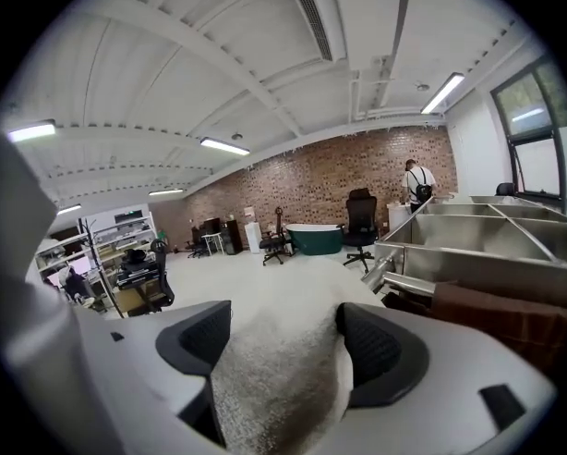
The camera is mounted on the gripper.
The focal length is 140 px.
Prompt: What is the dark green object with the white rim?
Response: A bathtub

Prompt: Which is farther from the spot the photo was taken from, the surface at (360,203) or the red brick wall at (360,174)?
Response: the red brick wall at (360,174)

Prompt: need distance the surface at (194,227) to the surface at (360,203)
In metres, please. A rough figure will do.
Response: 5.8 m

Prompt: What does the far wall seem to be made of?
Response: It seems to be made of brick, or a brick-patterned covering.

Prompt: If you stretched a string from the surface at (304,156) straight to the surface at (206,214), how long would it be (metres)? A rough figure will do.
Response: 4.2 m

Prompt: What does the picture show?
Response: A gripper holds a pale, fuzzy cloth in a large white-ceilinged room with office chairs, shelves, a bathtub, metal sinks and a person near the far wall.

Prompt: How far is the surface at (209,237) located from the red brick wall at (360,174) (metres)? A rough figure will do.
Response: 5.1 m

